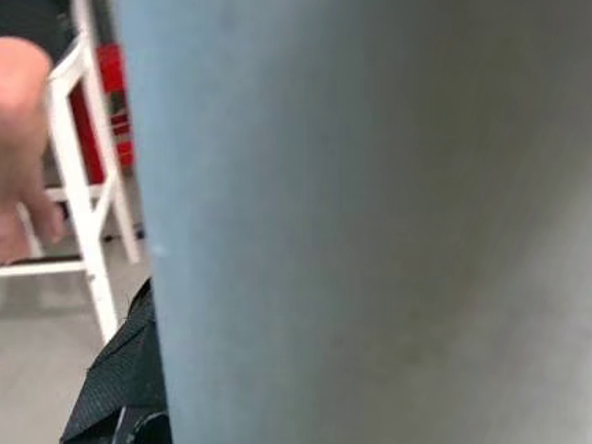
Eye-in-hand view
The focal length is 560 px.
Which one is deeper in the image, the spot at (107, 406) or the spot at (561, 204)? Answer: The spot at (107, 406).
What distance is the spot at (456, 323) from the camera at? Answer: 4.4 centimetres.
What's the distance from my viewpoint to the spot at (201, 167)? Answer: 4.3 centimetres.
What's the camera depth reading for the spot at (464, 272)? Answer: 4.2 centimetres.
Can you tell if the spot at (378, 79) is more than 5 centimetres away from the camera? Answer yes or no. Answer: No.
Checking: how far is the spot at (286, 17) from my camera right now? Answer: 3.7 centimetres.
